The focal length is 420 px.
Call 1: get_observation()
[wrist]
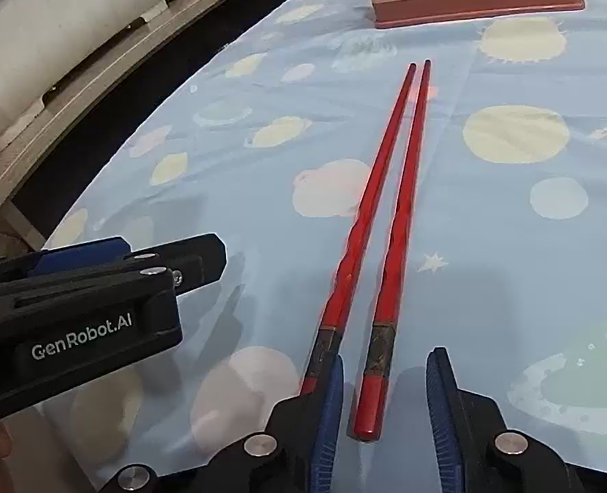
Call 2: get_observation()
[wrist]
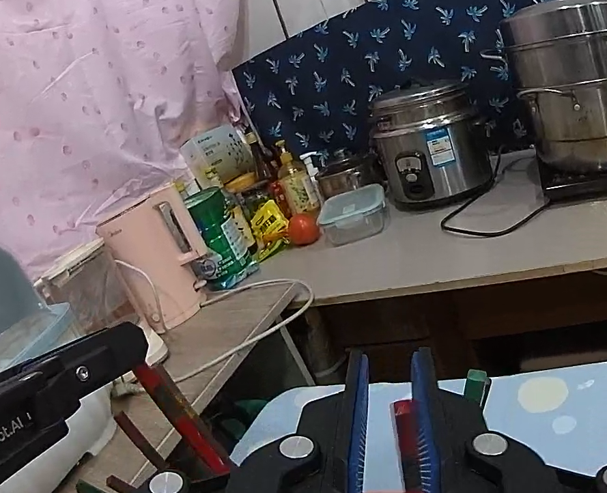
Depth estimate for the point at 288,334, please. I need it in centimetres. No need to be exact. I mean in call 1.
The point at 288,334 sits about 16 cm away.
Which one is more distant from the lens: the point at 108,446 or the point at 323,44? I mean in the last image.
The point at 323,44 is farther.
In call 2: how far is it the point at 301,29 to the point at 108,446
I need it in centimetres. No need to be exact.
122 cm or so.
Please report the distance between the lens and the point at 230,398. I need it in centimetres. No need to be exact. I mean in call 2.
The point at 230,398 sits about 75 cm away.
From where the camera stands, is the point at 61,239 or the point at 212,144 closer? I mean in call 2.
The point at 61,239, I think.
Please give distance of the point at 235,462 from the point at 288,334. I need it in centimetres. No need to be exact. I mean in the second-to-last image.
Around 9 cm, point to point.
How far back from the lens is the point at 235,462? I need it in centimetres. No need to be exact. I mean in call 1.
It's about 7 cm away.
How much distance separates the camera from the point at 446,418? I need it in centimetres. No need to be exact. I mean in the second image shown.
8 cm, roughly.
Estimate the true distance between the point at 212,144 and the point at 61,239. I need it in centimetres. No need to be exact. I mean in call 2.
Just about 58 cm.
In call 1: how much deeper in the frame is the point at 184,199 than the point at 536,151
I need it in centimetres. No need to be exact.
9 cm farther.
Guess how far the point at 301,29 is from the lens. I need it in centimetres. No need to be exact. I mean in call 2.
It's 122 cm away.
